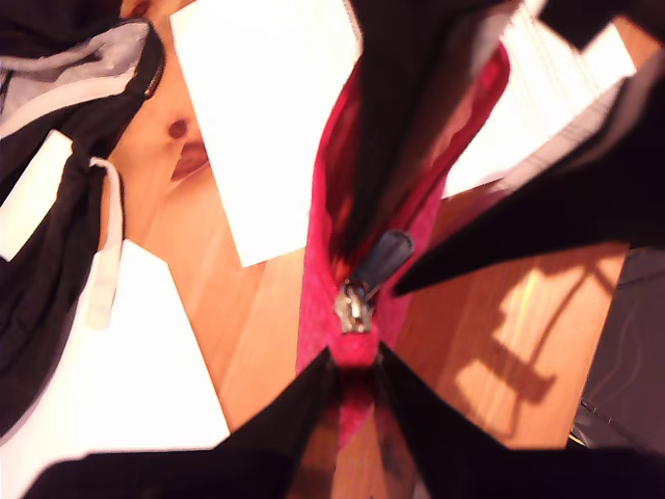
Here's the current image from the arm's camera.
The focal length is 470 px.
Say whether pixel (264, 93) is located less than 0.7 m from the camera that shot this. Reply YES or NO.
YES.
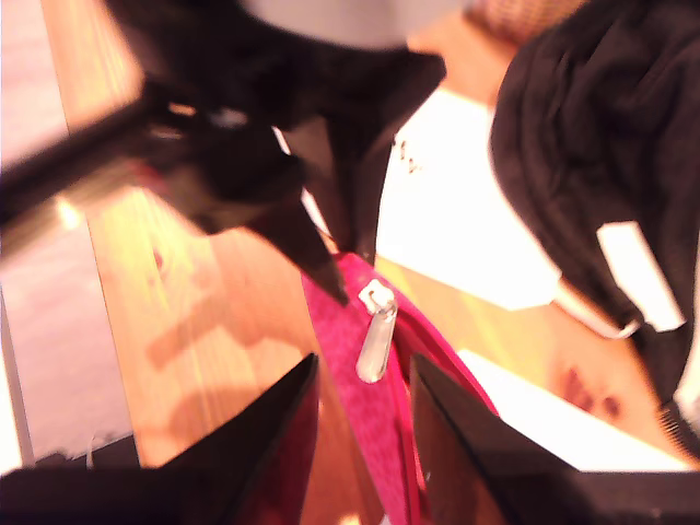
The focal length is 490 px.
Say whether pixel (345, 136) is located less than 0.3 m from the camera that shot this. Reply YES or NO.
YES.
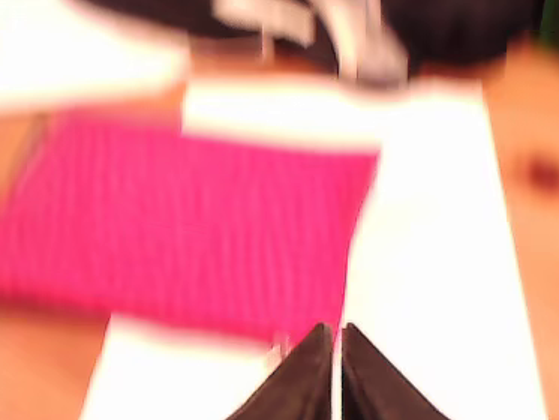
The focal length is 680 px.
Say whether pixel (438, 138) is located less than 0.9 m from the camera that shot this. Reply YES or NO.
YES.
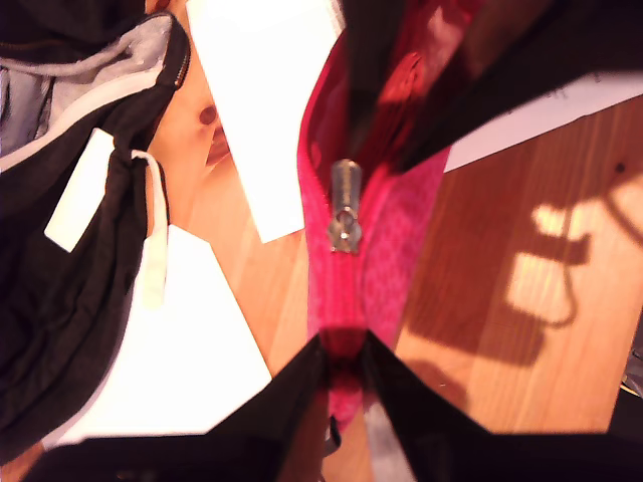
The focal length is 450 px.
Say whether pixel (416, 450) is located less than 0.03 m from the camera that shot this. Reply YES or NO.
NO.
